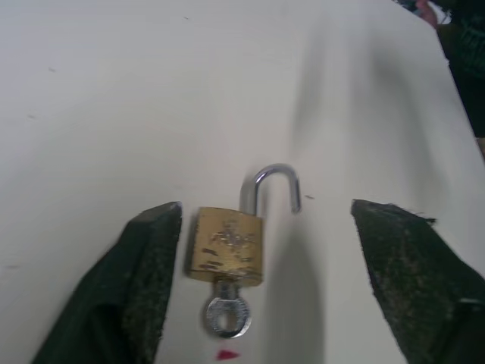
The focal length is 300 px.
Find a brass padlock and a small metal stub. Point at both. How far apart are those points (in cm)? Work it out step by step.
Brass padlock: pixel (228, 246), depth: about 10.2 cm
Small metal stub: pixel (228, 307), depth: about 10.0 cm
Difference across the image: about 2.0 cm
Depth difference = 10.2 - 10.0 = 0.2 cm
Straight-line distance = sqrt(difference across the image^2 + depth difference^2) = sqrt(2.0^2 + 0.2^2) = 2.0 cm
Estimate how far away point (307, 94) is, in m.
0.192
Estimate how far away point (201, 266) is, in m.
0.096
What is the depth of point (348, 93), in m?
0.216
